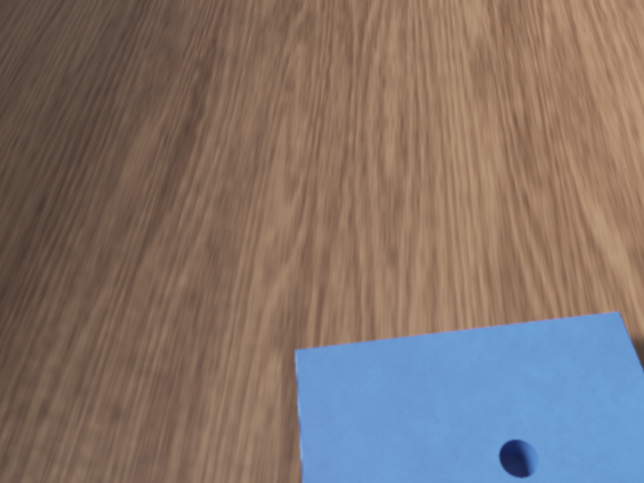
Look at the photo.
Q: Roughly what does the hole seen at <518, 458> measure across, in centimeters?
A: 1.0 cm.
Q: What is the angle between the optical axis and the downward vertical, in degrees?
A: 38 degrees.
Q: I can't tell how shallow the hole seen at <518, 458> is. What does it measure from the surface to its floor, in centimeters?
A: 1.3 cm.
